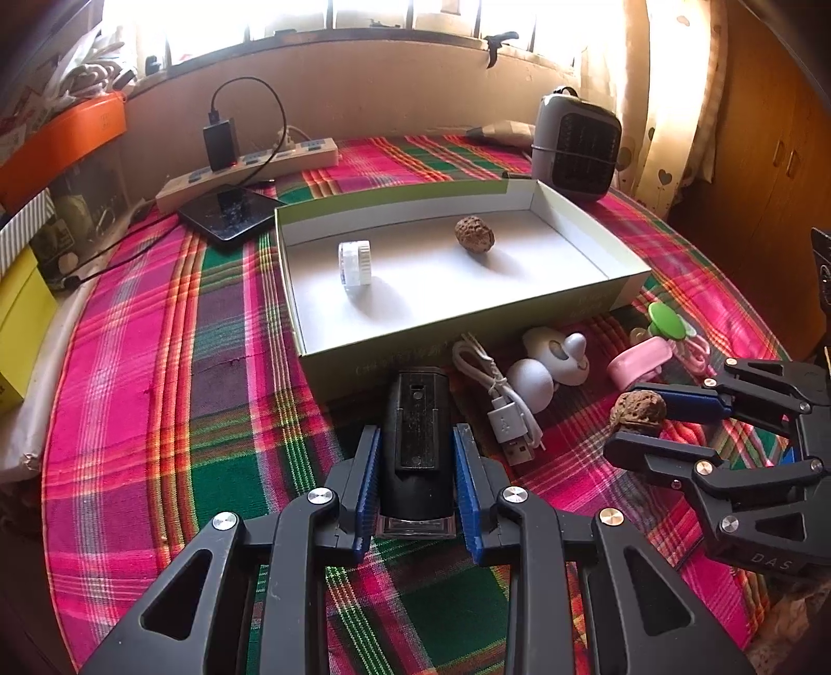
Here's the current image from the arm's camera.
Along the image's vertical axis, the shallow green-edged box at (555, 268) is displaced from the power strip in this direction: down.
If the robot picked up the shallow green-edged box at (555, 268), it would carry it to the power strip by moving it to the left in the frame.
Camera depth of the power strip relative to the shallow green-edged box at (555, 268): farther.
